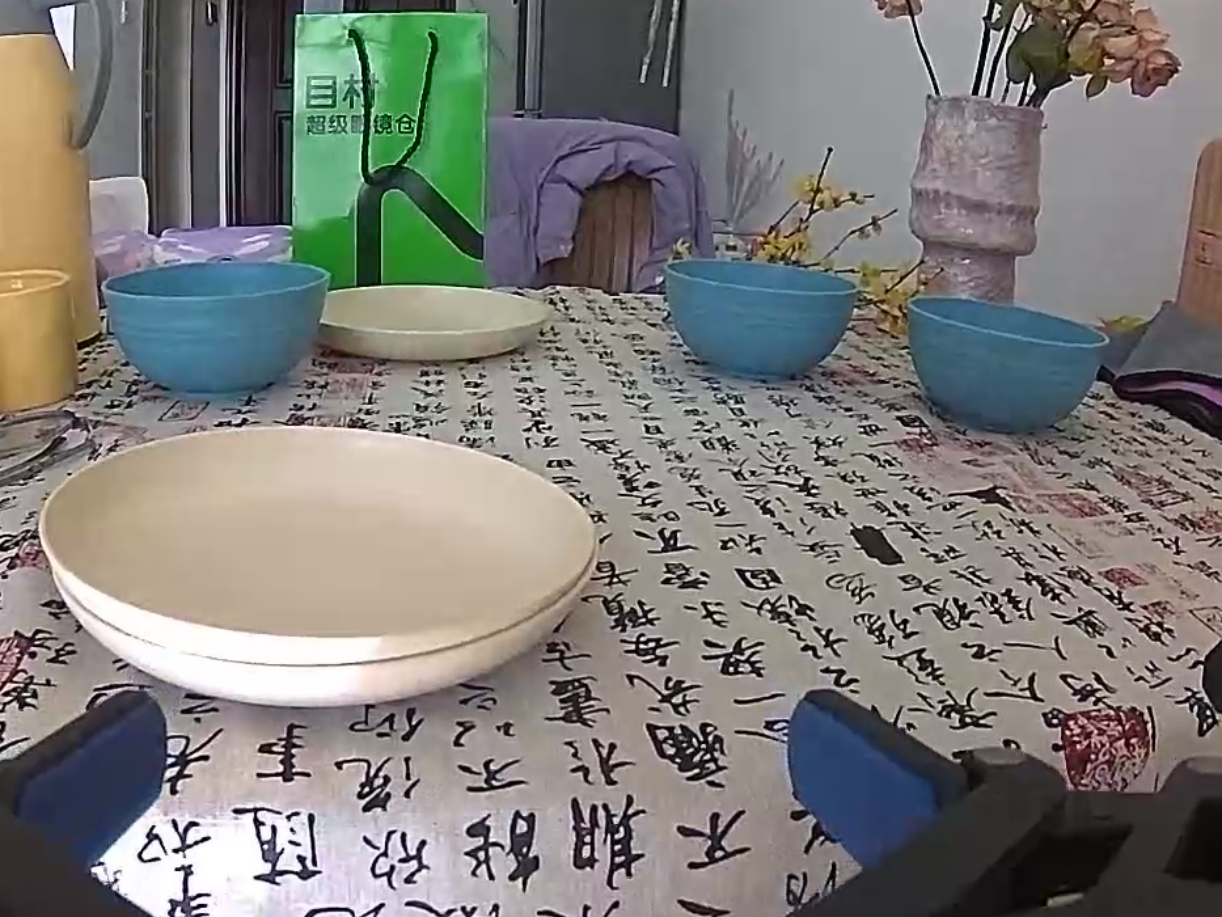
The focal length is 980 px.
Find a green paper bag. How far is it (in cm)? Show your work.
Position in the image: (387, 85)
Edges: (294, 150), (485, 150)
Size in pixels = 485 - 294 = 191 px
True size: about 16.7 cm
Depth = focal length * true size / size in pixels = 980 * 16.7 / 191 = 85.7 cm
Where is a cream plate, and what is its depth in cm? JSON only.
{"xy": [328, 546], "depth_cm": 38.4}
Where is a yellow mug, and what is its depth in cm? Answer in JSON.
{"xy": [0, 328], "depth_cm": 54.2}
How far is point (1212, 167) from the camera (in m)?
0.712
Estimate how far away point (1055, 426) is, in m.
0.600
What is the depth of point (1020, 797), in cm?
8.1
